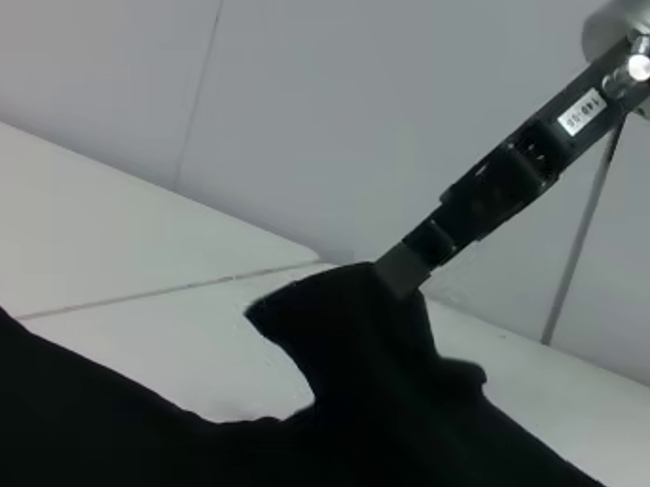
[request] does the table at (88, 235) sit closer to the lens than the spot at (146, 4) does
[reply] Yep
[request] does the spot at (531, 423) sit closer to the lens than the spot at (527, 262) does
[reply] Yep
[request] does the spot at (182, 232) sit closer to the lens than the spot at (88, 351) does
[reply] Nope
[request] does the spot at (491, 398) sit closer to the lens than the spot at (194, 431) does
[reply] Nope
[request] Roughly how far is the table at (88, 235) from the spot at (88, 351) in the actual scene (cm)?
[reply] 22.5 centimetres
